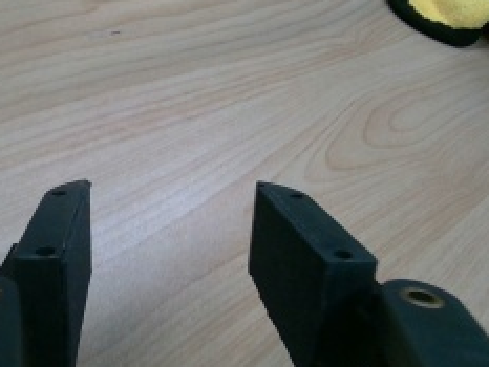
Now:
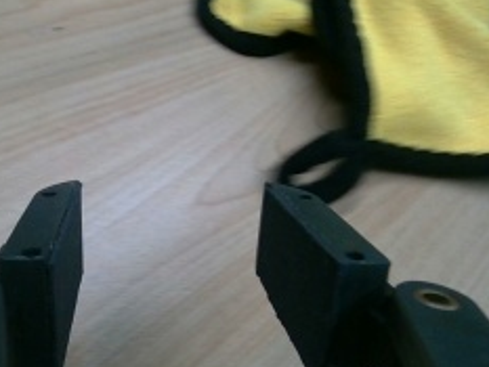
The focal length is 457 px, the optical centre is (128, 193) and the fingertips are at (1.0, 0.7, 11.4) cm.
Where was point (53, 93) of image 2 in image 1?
[114, 94]
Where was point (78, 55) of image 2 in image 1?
[136, 59]
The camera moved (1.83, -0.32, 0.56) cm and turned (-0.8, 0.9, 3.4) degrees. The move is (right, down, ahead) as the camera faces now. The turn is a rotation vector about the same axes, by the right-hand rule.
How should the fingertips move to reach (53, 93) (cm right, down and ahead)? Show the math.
Same point in image 1: (114, 94)
Lens distortion: small
Corrected for the turn = (114, 94) rotated by (0.8, -0.9, -3.4) degrees = (101, 88)
Disparity in x = 101 - 53 = 48 px
Pixels from centre = 101 - 128 = -27 px
Depth = (focal length * move right - pixels from centre * move ahead) / disparity = (457 * 1.83 - (-27) * 0.56) / 48 = (836.31 - (-15.12)) / 48 = 851.43 / 48 = 17.7 cm
Right of the camera = (x - centre x) * depth / focal length = (53 - 128) * 17.7 / 457 = -2.9 cm
Down from the camera = (y - centre y) * depth / focal length = (93 - 193) * 17.7 / 457 = -3.9 cm
From the fingertips = (right, down, depth) - fingertips = (-2.9, -3.9, 17.7) - (1.0, 0.7, 11.4) = (-3.9, -4.6, 6.3) cm
Would the fingertips close on that exact spot? no
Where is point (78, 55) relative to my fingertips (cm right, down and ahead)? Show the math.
Same point in image 1: (136, 59)
Lens distortion: small
Corrected for the turn = (136, 59) rotated by (0.8, -0.9, -3.4) degrees = (121, 52)
Disparity in x = 121 - 78 = 43 px
Pixels from centre = 121 - 128 = -7 px
Depth = (focal length * move right - pixels from centre * move ahead) / disparity = (457 * 1.83 - (-7) * 0.56) / 43 = (836.31 - (-3.92)) / 43 = 840.23 / 43 = 19.5 cm
Right of the camera = (x - centre x) * depth / focal length = (78 - 128) * 19.5 / 457 = -2.1 cm
Down from the camera = (y - centre y) * depth / focal length = (55 - 193) * 19.5 / 457 = -5.9 cm
From the fingertips = (right, down, depth) - fingertips = (-2.1, -5.9, 19.5) - (1.0, 0.7, 11.4) = (-3.1, -6.6, 8.1) cm
Would the fingertips close on that exact spot? no
